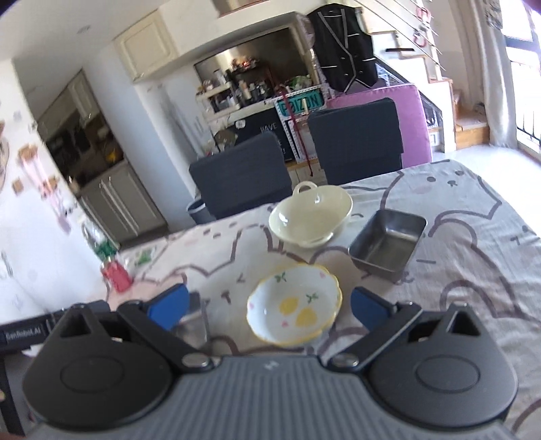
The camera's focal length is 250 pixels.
### checking depth order, the surface at <129, 247> or the surface at <55, 244> nearer the camera? Use a full sentence.
From the camera's viewpoint, the closer of the surface at <129, 247> and the surface at <55, 244> is the surface at <55, 244>.

### What's nearer the camera in this picture, the table at <473, 254> or the surface at <211, 145>? Use a full sentence.
Between the surface at <211, 145> and the table at <473, 254>, the nearer to the camera turns out to be the table at <473, 254>.

### Which one is more in the foreground, the surface at <483, 184> or the surface at <357, 65>? Use a full sentence.
Between the surface at <483, 184> and the surface at <357, 65>, the one that comes first in depth is the surface at <483, 184>.

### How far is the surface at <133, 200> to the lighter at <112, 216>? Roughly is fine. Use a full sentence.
I don't see a lighter.

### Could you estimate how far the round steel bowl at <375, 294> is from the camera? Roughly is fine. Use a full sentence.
This photo doesn't show any round steel bowl.

### Locate the cream two-handled bowl with one point.
<311, 215>

